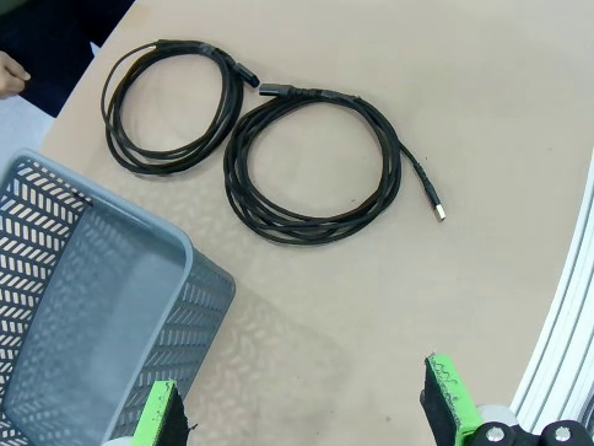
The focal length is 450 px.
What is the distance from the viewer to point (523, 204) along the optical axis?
1.301 feet

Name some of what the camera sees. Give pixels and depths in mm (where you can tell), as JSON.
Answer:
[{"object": "table", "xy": [398, 89], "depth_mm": 441}, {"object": "coiled cables", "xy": [242, 175]}]

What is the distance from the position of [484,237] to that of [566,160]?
0.135 metres

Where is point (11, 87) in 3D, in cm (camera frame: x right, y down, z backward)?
(-43.0, -21.0, -55.8)

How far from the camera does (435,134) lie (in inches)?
16.67

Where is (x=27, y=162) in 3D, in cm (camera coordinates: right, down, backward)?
(-25.3, -5.9, -36.4)

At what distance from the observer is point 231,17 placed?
0.488m

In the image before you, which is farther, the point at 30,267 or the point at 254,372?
the point at 30,267

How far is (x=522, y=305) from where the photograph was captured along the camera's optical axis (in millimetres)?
371

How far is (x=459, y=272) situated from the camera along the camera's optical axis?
38.5cm

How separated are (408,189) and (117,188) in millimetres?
295

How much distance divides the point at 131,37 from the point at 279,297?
1.207 feet

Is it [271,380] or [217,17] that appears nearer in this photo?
[271,380]

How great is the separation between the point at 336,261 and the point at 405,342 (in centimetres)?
9.5

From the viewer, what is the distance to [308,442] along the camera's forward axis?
0.355m

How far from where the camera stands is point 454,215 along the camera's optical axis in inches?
15.74

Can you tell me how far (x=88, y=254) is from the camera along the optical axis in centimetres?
45.1

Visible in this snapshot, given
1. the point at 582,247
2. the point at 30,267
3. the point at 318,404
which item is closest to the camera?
the point at 318,404
